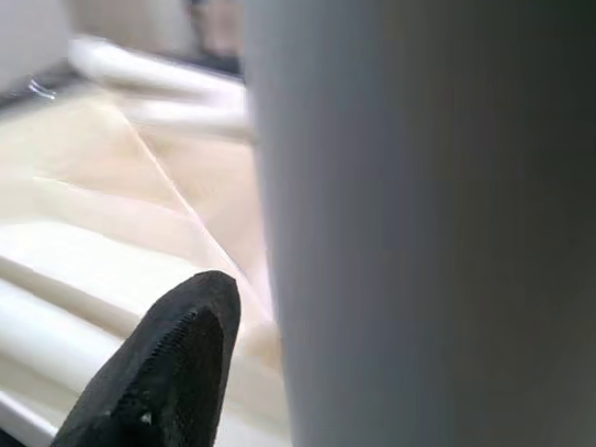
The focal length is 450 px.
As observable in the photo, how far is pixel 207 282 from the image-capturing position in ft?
0.269

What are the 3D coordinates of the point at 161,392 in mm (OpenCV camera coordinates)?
(-19, 24, 63)

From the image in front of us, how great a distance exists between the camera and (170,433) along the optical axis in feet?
0.210

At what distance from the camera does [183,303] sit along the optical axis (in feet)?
0.246

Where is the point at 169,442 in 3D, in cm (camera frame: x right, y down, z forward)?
(-1.8, 3.1, 6.3)

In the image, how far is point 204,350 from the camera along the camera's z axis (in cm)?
7.3

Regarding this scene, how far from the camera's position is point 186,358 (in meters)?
0.068

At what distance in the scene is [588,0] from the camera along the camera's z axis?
3.25 inches

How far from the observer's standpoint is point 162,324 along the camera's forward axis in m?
0.070

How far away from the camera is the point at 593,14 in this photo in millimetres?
82

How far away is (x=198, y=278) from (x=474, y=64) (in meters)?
0.070

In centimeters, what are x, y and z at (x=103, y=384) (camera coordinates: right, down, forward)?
(-2.7, 2.3, 6.3)

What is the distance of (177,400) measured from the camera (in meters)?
0.066
